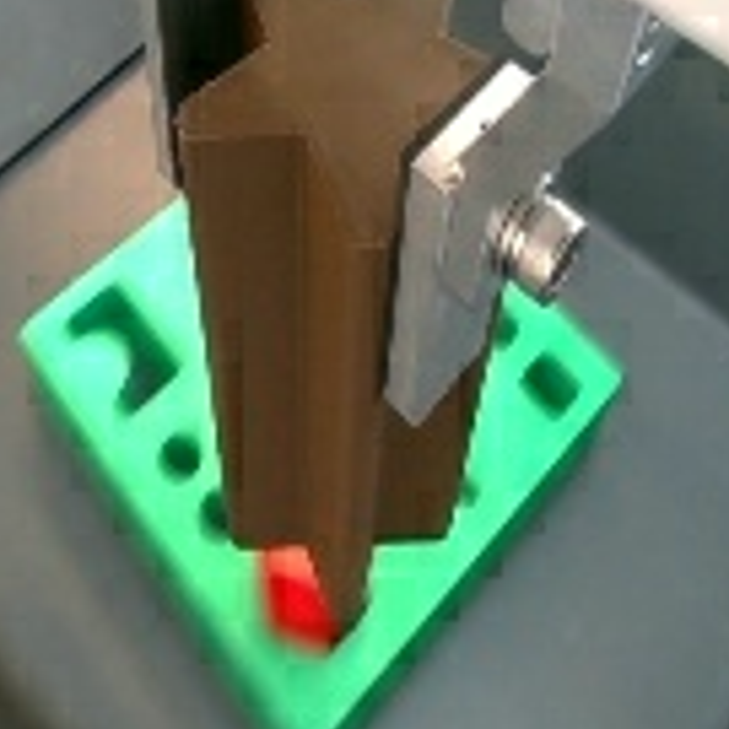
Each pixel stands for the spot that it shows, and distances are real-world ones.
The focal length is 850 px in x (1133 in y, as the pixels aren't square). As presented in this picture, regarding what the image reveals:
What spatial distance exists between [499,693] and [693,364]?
21.1 cm

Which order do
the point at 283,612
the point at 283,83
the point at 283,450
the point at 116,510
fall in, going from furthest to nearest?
the point at 116,510 > the point at 283,612 > the point at 283,450 > the point at 283,83

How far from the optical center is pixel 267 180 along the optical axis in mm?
125

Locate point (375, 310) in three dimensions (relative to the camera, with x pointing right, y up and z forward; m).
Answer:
(0.001, 0.006, 0.120)

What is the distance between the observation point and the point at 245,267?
0.136 meters

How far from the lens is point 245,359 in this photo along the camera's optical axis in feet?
0.488

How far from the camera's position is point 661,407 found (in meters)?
0.524

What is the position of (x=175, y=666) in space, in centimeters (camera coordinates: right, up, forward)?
(-9.7, -11.6, 41.9)

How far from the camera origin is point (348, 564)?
168 mm

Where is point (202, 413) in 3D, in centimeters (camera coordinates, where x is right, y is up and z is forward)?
(-8.4, -1.9, 42.7)

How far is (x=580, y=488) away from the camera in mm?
493

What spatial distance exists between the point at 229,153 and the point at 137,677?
1.113 ft

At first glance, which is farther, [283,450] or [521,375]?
[521,375]

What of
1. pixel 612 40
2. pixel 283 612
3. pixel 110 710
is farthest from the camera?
pixel 110 710

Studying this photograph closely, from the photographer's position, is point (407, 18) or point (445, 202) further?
point (407, 18)

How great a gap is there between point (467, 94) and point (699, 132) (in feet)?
1.448

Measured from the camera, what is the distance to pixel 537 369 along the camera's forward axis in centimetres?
47.8

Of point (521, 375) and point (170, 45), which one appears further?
point (521, 375)

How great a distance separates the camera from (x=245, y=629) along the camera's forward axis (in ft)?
1.246

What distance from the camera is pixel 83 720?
1.317 ft

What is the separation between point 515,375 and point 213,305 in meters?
0.337

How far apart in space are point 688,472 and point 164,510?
0.301 metres

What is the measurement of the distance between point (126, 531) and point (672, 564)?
29.8cm
